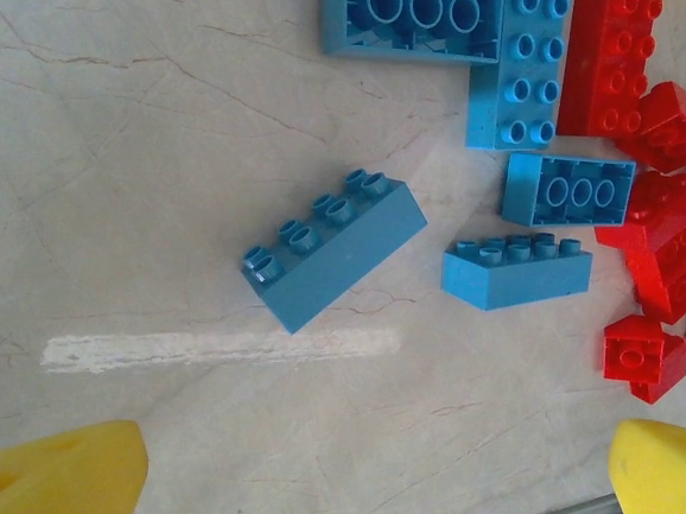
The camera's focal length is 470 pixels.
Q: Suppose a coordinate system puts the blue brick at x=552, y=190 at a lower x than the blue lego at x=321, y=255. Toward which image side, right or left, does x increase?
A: left
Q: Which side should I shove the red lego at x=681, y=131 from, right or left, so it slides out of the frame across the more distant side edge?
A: right
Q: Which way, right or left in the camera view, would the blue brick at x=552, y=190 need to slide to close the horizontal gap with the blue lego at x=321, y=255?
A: left
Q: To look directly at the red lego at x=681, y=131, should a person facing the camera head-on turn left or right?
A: left
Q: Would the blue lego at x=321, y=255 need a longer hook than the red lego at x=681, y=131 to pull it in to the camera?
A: no
